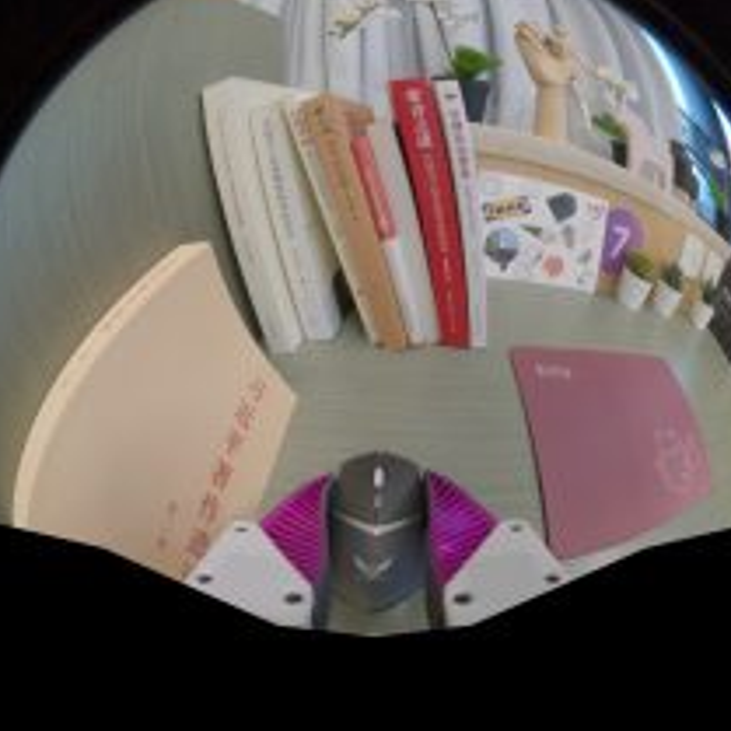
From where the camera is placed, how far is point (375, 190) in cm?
19.8

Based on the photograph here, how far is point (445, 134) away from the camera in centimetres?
16.1

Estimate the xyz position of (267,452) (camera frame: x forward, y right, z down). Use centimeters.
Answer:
(21.5, -7.3, 6.5)

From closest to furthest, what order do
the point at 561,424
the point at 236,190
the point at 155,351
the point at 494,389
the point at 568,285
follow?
the point at 155,351, the point at 236,190, the point at 561,424, the point at 494,389, the point at 568,285

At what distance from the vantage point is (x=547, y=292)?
1.202 feet

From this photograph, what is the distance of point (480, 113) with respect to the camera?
0.293 metres

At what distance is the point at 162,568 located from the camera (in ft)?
0.332

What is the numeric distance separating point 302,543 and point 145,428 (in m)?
0.095

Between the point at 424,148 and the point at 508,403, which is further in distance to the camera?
the point at 508,403

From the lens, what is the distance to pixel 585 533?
14.8 centimetres

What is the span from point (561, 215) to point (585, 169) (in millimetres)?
87

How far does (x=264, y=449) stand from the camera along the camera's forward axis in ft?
0.695

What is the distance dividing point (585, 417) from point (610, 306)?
25.1 centimetres

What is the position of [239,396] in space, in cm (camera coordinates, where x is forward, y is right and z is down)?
(19.7, -8.6, 2.2)

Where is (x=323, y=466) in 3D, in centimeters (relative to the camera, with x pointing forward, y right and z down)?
(21.5, -3.1, 7.4)

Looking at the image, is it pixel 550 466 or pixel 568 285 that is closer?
pixel 550 466

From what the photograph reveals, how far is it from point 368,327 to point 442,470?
5.81 inches

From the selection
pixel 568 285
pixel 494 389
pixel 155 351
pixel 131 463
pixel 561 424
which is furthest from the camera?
pixel 568 285

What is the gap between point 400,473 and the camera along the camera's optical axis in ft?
0.425

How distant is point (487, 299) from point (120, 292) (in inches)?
14.71

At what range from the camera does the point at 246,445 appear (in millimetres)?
195

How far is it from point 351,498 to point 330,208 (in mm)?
195
